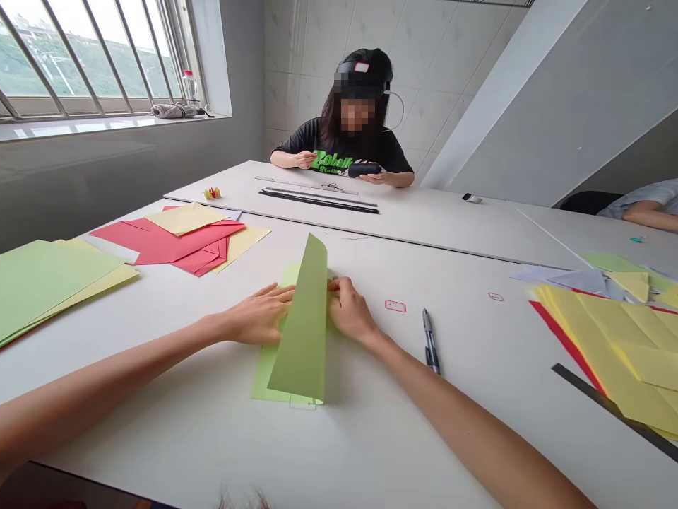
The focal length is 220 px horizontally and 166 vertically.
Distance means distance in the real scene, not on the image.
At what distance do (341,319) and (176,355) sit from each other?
21.2 centimetres

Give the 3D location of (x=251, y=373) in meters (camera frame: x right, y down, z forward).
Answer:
(-0.111, 0.199, 0.269)

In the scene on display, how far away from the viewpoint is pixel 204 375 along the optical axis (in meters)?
0.253

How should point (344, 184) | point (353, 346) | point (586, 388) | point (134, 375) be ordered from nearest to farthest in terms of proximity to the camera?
point (134, 375) → point (353, 346) → point (586, 388) → point (344, 184)

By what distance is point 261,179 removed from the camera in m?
0.821

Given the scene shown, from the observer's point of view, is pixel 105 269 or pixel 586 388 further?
pixel 586 388

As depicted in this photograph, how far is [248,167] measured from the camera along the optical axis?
2.996 ft

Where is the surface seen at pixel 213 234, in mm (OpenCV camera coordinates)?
(-293, -62, 486)

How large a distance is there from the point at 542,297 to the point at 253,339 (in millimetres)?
607

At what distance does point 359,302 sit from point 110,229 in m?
0.595

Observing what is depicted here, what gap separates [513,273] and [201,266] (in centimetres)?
72.0

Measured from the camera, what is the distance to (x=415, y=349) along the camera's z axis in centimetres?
36.3

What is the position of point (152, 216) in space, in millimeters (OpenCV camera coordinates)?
(-475, -128, 508)

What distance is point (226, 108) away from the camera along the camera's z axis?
111.7cm

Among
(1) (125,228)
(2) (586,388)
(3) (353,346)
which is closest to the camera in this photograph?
(3) (353,346)

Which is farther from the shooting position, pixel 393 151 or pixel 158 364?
pixel 393 151

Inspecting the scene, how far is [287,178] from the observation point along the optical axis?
2.865 feet

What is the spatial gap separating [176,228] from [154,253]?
10.4cm

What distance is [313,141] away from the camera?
0.970m

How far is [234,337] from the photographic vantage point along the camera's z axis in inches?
10.55

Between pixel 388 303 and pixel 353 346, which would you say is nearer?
pixel 353 346

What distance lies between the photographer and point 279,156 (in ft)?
3.096

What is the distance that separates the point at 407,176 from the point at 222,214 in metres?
0.801
